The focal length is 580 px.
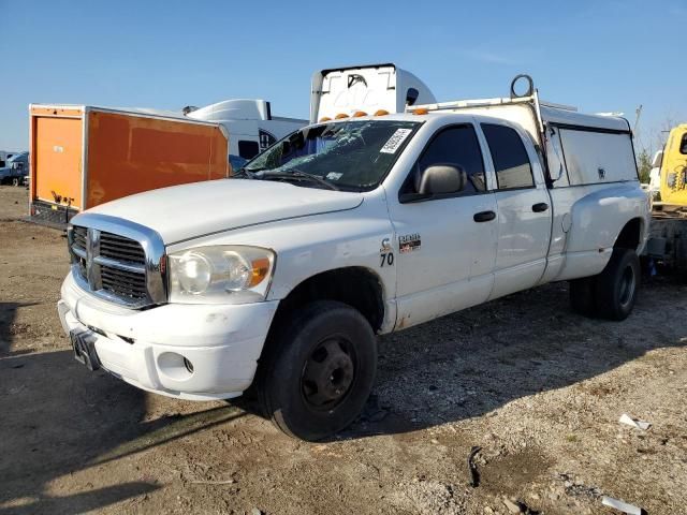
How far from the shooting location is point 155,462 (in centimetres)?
310

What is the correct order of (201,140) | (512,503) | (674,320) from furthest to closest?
(201,140)
(674,320)
(512,503)

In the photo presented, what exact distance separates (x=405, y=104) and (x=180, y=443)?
24.0 feet

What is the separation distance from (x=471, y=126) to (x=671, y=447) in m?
2.49

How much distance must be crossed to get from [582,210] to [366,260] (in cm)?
272

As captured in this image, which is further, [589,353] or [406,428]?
[589,353]

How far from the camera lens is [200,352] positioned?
9.18 feet

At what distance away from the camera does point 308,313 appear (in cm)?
318

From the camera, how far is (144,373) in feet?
9.52

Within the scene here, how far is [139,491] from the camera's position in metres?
2.84

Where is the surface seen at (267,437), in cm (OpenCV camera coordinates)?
(-44, 105, 342)

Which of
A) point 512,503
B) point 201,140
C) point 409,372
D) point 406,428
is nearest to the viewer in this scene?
point 512,503

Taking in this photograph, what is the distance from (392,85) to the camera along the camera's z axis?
922 cm

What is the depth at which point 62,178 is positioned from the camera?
952 cm

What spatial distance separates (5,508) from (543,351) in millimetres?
4130

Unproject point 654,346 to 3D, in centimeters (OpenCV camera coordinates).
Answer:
(284, 81, 534)

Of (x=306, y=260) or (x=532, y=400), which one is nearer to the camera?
(x=306, y=260)

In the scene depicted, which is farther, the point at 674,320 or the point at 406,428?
the point at 674,320

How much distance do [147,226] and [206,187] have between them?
886mm

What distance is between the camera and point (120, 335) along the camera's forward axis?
2.95 metres

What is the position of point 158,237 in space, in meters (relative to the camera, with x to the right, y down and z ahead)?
(-0.92, -0.10, 2.90)

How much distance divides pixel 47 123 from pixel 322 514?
927cm

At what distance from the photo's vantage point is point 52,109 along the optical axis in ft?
31.3
